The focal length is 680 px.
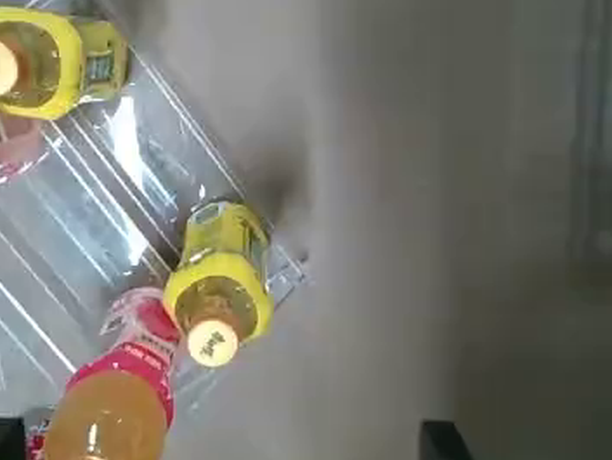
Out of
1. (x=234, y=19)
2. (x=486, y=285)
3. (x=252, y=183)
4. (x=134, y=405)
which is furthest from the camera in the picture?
(x=486, y=285)

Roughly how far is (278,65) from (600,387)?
1.386 feet

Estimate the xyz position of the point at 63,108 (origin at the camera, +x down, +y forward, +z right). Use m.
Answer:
(-0.072, 0.386, -0.143)

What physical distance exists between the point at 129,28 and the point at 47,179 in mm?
145

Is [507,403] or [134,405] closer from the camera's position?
[134,405]

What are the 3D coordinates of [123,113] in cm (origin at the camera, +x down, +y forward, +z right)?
(-9.6, 54.7, -15.1)

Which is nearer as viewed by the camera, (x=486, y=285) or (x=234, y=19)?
(x=234, y=19)

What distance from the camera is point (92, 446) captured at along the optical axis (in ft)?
1.11

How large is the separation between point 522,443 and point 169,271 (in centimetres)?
37.4

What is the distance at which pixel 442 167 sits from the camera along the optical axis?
1.901ft

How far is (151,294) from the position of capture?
49.3 cm

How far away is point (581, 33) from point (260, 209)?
0.30 metres

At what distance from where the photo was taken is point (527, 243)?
0.60 metres

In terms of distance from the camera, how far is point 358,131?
1.856ft

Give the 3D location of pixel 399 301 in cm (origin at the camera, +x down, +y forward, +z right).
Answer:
(6.3, 61.0, 8.3)

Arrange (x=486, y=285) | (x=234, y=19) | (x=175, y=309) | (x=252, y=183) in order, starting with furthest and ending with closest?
(x=486, y=285) > (x=252, y=183) > (x=234, y=19) > (x=175, y=309)

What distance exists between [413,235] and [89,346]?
0.31 meters

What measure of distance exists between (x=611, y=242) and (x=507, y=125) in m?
0.14

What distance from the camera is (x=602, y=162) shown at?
58.8 cm

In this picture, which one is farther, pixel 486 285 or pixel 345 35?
pixel 486 285

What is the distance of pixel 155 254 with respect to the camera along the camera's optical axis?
580mm

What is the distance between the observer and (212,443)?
638mm

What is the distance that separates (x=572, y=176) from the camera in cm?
59.0
